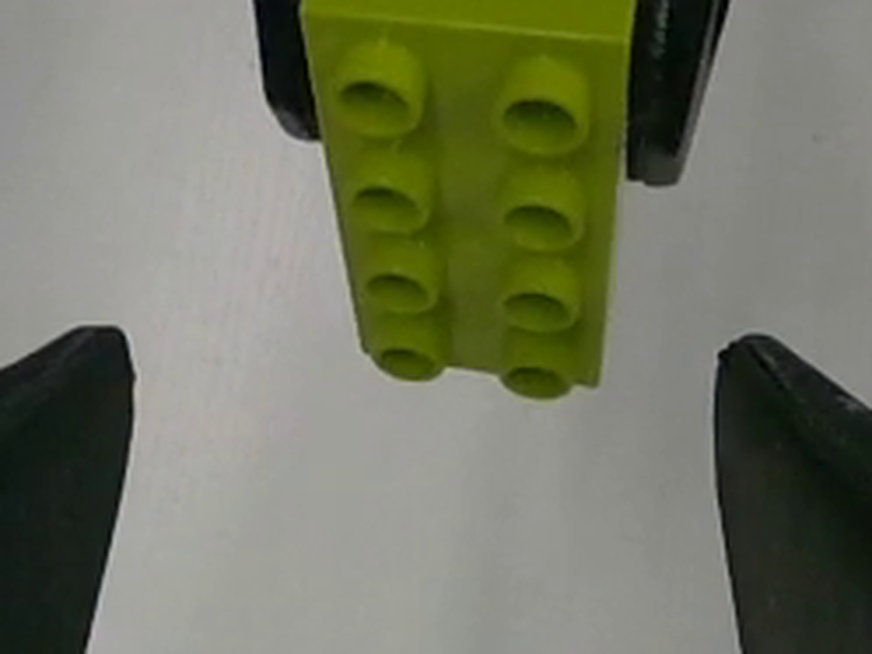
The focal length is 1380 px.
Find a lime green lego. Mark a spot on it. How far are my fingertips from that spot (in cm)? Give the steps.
Where the fingertips would meet: pixel (411, 362), depth ≈ 14.9 cm
Lime green lego: pixel (464, 12), depth ≈ 12.7 cm
Forward = object depth − fingertip depth = 12.7 − 14.9 = -2.2 cm
Right of the fingertips ≈ 0.6 cm
Down from the fingertips ≈ -3.5 cm
Distance = √(forward² + right² + down²) = √((-2.2)² + 0.6² + (-3.5)²) = 4.2 cm
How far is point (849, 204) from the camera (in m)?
0.469
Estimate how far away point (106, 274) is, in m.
0.419
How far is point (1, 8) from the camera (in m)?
0.451
